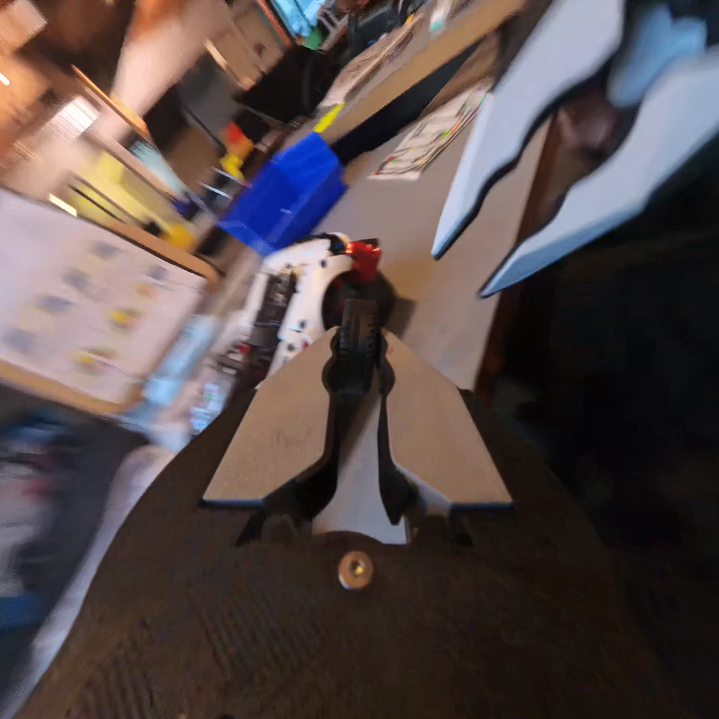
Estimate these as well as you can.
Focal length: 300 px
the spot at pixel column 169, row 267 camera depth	23.8 inches.
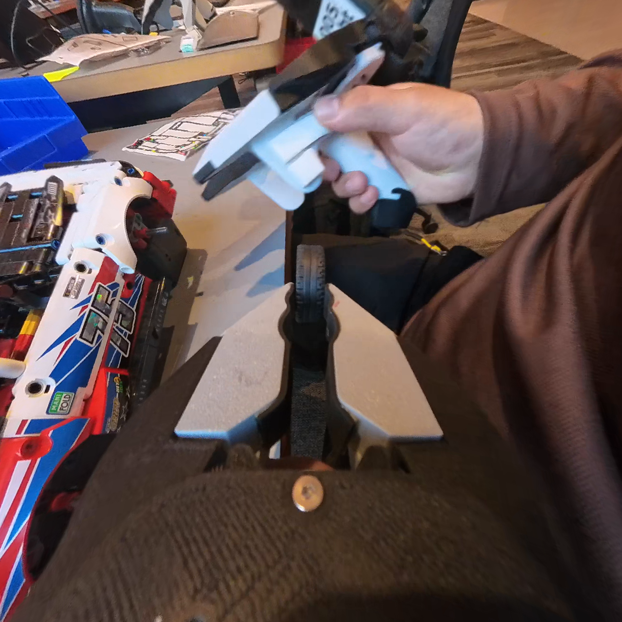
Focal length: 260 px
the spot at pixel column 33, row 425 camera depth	4.5 inches.
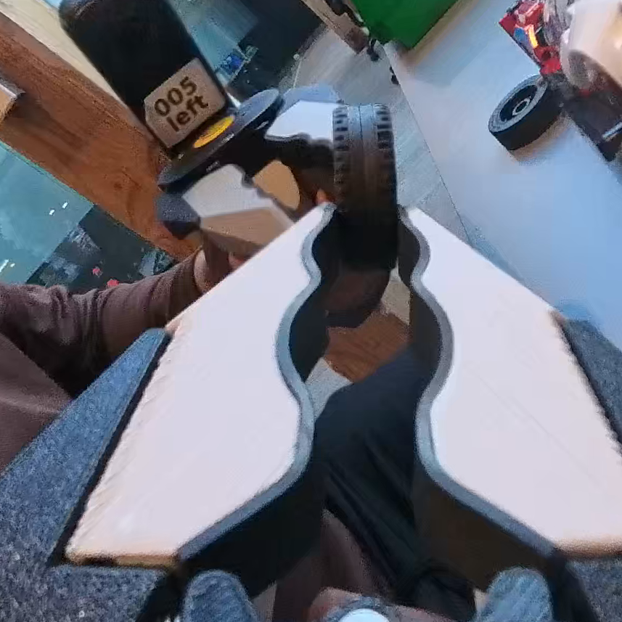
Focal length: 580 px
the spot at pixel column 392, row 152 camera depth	5.2 inches.
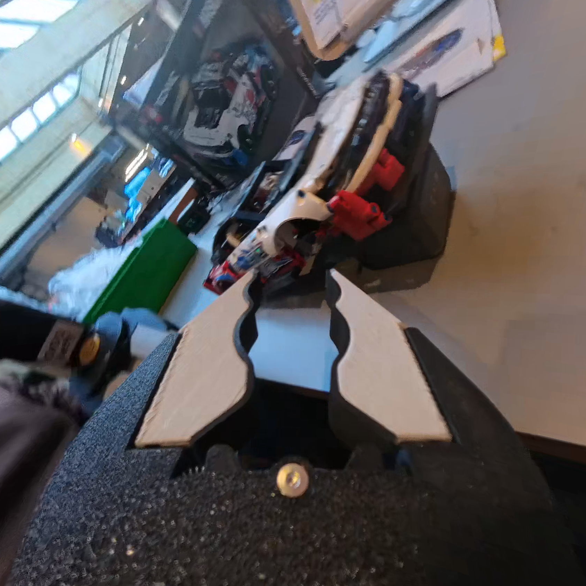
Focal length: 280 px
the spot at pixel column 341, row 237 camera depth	8.1 inches.
